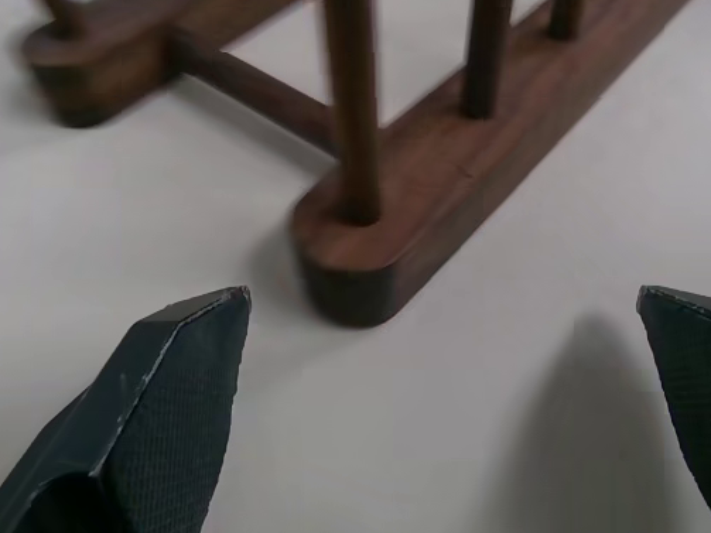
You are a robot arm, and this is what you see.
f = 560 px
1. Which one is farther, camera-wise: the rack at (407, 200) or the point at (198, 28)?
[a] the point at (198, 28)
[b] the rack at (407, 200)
[a]
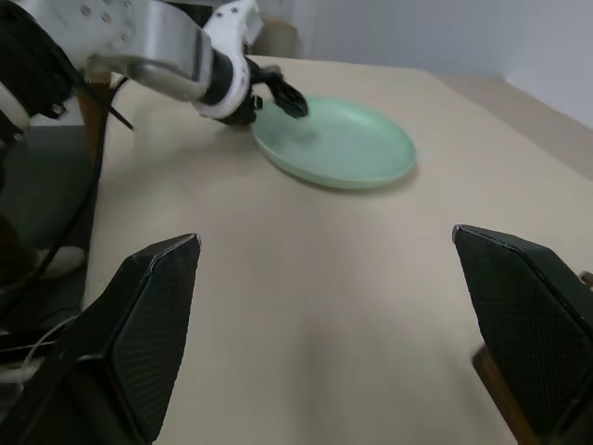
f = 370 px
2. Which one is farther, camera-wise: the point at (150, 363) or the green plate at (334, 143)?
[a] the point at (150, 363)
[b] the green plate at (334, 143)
[b]
